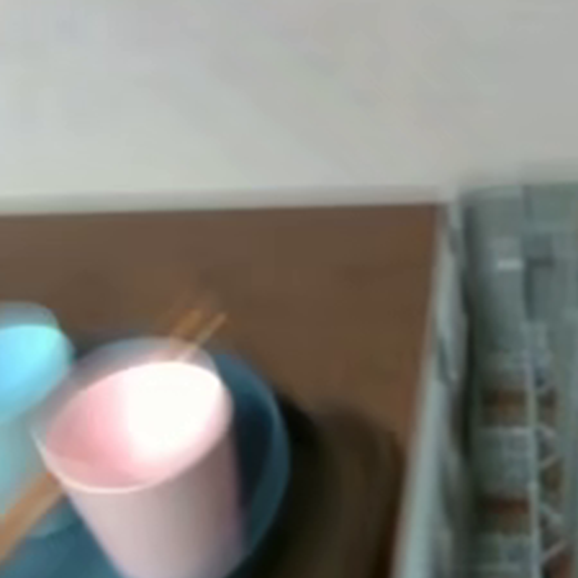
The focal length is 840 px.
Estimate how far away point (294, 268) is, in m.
0.591
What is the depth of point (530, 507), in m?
0.372
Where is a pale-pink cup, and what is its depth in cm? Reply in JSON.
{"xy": [137, 448], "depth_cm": 37.7}
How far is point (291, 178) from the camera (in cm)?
66.2
